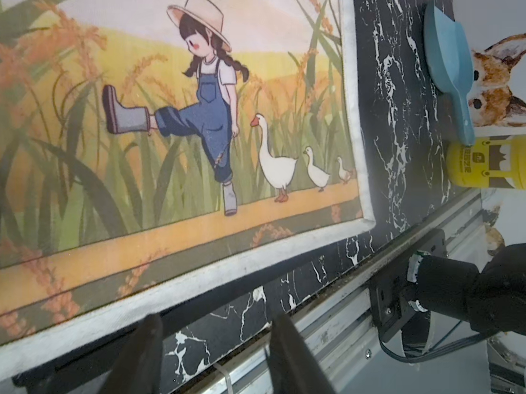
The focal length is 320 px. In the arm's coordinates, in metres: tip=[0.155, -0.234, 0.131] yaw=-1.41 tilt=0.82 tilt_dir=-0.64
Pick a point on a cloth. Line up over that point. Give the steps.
Cloth: at (205, 120)
Spot straight below the gripper: (109, 261)
Error right in the image ≈ 0.062 m
Error up in the image ≈ 0.076 m
Image right, in the arm's axes = (cos(yaw), sin(yaw)) = (cos(-1.41), sin(-1.41)) = (0.160, -0.987)
Image up, in the arm's axes = (-sin(yaw), cos(yaw)) = (0.987, 0.160)
Move = error right * image right + error up * image up = 0.062 * (0.160, -0.987) + 0.076 * (0.987, 0.160) = (0.085, -0.049) m
Target = tip + move = (0.155, -0.234) + (0.085, -0.049) = (0.240, -0.283) m
Distance to move = sqrt(0.085^2 + (-0.049)^2) = 0.098 m
Lined up to begin with (within 0.02 m)? 0.098 >= 0.02, so no
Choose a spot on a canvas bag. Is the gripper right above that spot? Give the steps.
Canvas bag: at (71, 229)
Spot straight below the gripper: (109, 261)
Error right in the image ≈ -0.019 m
Error up in the image ≈ 0.017 m
Image right, in the arm's axes = (cos(yaw), sin(yaw)) = (cos(-1.41), sin(-1.41)) = (0.160, -0.987)
Image up, in the arm's axes = (-sin(yaw), cos(yaw)) = (0.987, 0.160)
Move = error right * image right + error up * image up = -0.019 * (0.160, -0.987) + 0.017 * (0.987, 0.160) = (0.014, 0.021) m
Target = tip + move = (0.155, -0.234) + (0.014, 0.021) = (0.169, -0.213) m
Distance to move = sqrt(0.014^2 + 0.021^2) = 0.025 m
Lined up (within 0.02 m)? 0.025 >= 0.02, so no
